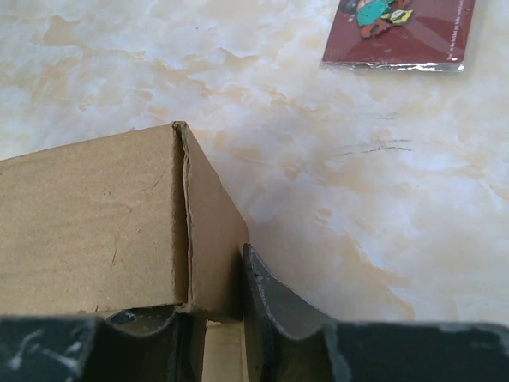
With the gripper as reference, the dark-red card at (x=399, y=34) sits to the right.
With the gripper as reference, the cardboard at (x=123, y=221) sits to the left.
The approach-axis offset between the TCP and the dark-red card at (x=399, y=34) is 105 mm.
